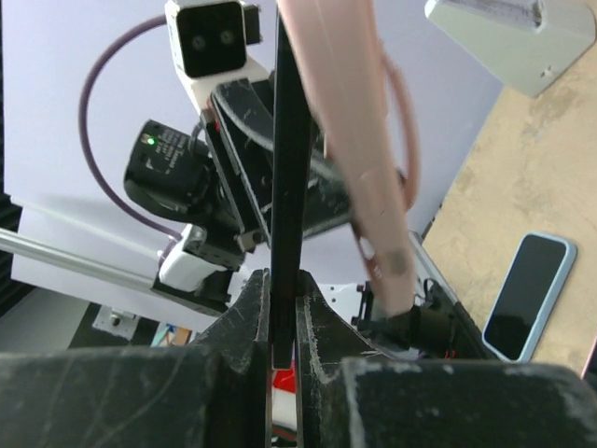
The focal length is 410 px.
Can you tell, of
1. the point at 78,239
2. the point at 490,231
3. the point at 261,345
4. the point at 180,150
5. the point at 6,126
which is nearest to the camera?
the point at 261,345

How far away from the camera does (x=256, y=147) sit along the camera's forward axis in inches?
9.12

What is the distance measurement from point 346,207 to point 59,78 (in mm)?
834

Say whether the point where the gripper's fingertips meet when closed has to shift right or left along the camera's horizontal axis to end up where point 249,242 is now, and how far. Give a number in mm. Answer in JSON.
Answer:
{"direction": "left", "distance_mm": 23}

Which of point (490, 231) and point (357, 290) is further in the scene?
point (490, 231)

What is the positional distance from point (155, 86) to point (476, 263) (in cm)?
65.7

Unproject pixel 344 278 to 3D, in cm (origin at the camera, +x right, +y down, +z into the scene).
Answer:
(10.1, 12.0, 89.3)

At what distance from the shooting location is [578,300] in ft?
1.36

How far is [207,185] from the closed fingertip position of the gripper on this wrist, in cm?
18.6

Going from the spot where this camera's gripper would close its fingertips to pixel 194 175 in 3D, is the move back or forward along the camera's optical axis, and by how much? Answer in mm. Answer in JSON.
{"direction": "forward", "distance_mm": 155}

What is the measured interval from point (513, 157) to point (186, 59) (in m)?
0.52

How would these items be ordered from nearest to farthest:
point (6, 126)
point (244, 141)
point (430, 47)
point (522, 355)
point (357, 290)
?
point (244, 141) < point (522, 355) < point (357, 290) < point (430, 47) < point (6, 126)

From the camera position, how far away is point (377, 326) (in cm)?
53.6

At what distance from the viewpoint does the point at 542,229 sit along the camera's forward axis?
1.621ft

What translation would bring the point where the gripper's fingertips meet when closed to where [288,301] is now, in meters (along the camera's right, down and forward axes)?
(0.003, -0.006, -0.034)

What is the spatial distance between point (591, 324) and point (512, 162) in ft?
0.90

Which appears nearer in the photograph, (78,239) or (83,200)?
(83,200)

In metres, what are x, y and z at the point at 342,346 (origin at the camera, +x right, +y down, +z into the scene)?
(0.009, 0.024, 0.080)

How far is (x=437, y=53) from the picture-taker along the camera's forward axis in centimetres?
71.6

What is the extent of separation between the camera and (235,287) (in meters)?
0.61

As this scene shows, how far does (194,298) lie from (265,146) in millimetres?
426

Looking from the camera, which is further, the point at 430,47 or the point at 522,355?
the point at 430,47

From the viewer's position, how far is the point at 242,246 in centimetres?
23.9

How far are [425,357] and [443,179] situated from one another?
1.228ft

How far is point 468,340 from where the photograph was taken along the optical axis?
1.784ft

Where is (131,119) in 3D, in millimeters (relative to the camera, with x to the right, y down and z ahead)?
(-343, -213, 820)

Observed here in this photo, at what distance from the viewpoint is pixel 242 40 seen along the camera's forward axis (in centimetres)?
25.4
